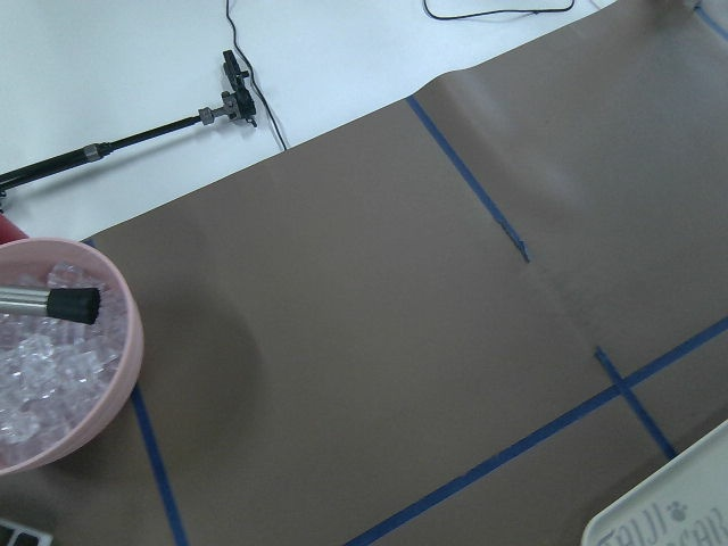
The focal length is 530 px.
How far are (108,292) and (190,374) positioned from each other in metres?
0.106

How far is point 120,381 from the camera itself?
43.5cm

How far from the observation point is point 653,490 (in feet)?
1.454

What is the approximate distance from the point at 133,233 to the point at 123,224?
0.017 metres

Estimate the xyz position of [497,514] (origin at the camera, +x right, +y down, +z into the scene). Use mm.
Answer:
(111, 200, 443)

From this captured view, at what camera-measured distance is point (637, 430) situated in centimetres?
46.8

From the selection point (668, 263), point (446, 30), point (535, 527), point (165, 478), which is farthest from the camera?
point (446, 30)

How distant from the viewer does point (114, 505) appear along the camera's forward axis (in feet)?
1.500

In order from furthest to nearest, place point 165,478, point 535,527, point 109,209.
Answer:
1. point 109,209
2. point 165,478
3. point 535,527

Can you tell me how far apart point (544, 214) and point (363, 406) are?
28.0 centimetres

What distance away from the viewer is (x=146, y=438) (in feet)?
1.580

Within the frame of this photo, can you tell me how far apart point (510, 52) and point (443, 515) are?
0.544 m

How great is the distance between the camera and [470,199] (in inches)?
22.75

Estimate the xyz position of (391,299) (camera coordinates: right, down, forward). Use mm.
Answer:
(27, 24, 531)

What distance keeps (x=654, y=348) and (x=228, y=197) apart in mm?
464

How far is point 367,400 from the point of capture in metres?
0.488

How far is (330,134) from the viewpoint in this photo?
62.4 cm

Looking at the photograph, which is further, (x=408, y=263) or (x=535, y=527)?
(x=408, y=263)

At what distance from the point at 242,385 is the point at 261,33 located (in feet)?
1.570

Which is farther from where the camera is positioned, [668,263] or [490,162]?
[490,162]

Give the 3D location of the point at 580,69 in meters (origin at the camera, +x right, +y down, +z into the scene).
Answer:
(0.266, -0.254, 0.652)

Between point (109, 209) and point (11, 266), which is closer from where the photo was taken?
point (11, 266)

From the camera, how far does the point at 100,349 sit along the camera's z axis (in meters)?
0.479
